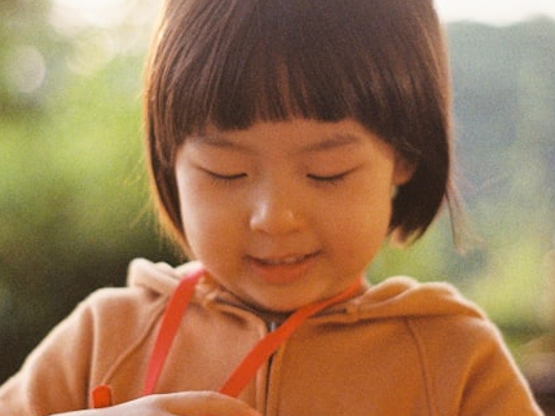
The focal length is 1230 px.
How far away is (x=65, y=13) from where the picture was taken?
248 cm

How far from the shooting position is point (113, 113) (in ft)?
10.7

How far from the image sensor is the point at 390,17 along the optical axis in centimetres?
81

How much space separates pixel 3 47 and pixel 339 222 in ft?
5.81

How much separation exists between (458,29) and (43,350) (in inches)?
52.6

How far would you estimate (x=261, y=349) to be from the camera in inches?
32.1

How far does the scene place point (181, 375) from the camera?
2.80ft

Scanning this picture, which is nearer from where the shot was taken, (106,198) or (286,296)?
(286,296)

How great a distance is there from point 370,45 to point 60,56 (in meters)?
2.49

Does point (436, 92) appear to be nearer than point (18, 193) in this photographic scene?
Yes

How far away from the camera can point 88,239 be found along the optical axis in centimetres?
313

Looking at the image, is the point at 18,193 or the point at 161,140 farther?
the point at 18,193

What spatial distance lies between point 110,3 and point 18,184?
1062mm

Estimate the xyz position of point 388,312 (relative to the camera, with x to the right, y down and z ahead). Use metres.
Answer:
(0.08, 0.07, 0.85)

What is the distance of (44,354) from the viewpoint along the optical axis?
0.89 meters

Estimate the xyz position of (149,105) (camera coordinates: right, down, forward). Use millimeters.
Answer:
(-89, -71, 853)

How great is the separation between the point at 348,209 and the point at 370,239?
0.13 ft

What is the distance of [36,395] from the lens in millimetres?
865

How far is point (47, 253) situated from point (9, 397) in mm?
2355

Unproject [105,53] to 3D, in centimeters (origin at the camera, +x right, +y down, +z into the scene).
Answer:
(-42, -37, 299)

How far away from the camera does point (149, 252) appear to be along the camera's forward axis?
3005 mm
